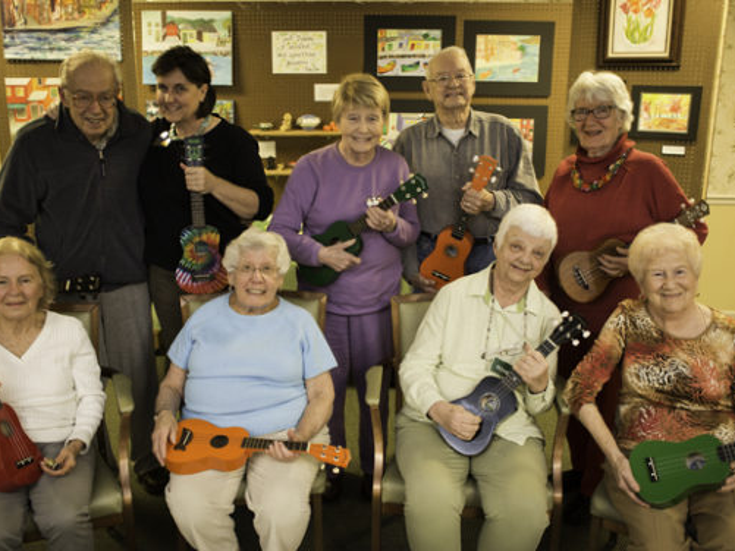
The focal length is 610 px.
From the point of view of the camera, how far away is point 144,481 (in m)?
2.61

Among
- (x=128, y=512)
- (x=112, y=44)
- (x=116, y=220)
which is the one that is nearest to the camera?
(x=128, y=512)

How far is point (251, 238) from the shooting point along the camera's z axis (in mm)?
1994

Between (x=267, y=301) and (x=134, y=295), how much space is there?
2.33ft

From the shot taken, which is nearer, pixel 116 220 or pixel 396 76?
pixel 116 220

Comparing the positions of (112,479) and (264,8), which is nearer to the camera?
(112,479)

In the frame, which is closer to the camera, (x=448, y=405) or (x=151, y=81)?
(x=448, y=405)

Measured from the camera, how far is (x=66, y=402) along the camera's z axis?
6.38 ft

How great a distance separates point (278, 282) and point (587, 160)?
125cm

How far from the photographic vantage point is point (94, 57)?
85.7 inches

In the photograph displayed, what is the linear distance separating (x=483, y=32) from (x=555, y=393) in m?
3.17

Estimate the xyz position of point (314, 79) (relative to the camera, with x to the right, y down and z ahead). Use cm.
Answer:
(-39, -143, 447)

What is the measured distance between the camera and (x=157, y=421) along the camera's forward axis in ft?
6.29

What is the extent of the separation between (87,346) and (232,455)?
2.03 ft

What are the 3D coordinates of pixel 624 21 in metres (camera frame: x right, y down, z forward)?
(1.81, -1.80, 4.35)

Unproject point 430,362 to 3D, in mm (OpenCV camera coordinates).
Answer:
(211, 292, 2053)

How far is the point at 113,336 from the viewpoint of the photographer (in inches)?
95.6

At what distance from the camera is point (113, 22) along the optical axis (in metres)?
4.26

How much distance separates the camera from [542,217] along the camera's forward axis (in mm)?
1965

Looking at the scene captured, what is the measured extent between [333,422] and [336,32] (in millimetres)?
3021

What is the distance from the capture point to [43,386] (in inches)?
75.1

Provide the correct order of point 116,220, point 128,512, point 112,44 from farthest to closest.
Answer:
point 112,44
point 116,220
point 128,512

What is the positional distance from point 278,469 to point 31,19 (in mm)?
3930
